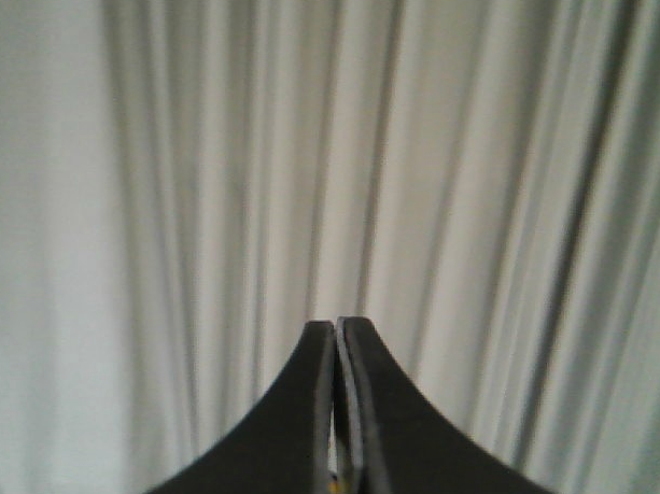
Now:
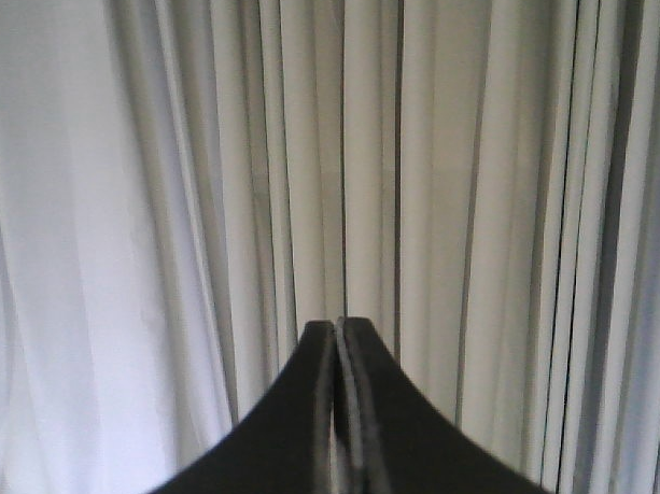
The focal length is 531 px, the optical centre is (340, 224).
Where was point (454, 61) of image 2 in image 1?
[444, 64]
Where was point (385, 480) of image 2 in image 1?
on the gripper
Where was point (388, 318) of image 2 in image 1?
[355, 306]
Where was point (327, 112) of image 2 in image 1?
[313, 102]
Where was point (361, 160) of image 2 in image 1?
[342, 155]
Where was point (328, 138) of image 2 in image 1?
[312, 128]
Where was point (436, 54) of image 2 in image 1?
[427, 54]
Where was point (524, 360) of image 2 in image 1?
[480, 355]
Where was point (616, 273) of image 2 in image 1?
[575, 283]
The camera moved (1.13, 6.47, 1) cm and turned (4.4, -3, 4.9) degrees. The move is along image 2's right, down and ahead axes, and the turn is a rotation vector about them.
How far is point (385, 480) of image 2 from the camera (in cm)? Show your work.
Match in image 1: it moves with the camera, so can't triangulate
Estimated depth: about 6.2 cm
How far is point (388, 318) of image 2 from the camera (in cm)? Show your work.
Match in image 1: (355, 306)
Lens distortion: small
Corrected for the turn = (355, 306) rotated by (-4.4, 3, -4.9) degrees = (392, 346)
Shift in y = 346 - 318 = 28 px
Pixels from centre = 346 - 224 = 122 px
Depth = (focal length * move down - pixels from centre * move ahead) / shift = (531 * 6.47 - 122 * 1) / 28 = (3435.57 - 122) / 28 = 3313.57 / 28 = 118.3 cm
